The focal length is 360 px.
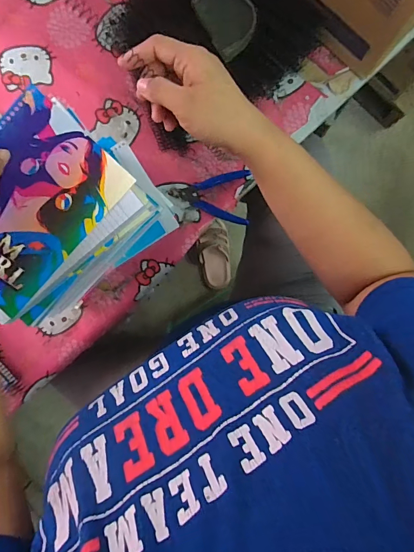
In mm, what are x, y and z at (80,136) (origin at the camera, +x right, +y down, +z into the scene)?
(-132, -145, 376)

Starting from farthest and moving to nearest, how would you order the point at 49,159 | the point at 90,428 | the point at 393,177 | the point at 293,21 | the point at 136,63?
the point at 393,177, the point at 293,21, the point at 49,159, the point at 136,63, the point at 90,428

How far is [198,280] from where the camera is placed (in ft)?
4.13

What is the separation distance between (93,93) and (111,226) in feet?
1.03

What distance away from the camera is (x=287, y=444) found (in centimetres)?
22.6

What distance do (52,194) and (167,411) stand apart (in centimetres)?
25.0

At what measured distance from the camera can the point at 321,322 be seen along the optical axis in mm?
290

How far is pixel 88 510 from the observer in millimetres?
238

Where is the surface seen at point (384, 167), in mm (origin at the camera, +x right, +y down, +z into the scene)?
(606, -371, 1237)

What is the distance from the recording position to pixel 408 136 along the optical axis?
1190 mm

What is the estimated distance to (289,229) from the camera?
0.39 meters

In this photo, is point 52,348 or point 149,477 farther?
point 52,348

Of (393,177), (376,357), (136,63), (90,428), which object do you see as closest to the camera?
(376,357)

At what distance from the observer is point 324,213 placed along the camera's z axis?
359 mm

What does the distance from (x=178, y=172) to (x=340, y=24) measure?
306 mm

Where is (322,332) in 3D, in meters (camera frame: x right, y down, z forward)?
(0.092, 0.045, 0.285)

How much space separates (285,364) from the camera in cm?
26.9

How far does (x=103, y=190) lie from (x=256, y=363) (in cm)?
23.5

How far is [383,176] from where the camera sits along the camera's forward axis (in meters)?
1.25

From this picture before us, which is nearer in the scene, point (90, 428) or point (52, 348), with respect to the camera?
point (90, 428)

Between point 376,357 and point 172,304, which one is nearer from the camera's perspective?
point 376,357

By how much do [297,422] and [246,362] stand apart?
64 mm

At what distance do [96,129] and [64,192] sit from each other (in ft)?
0.77
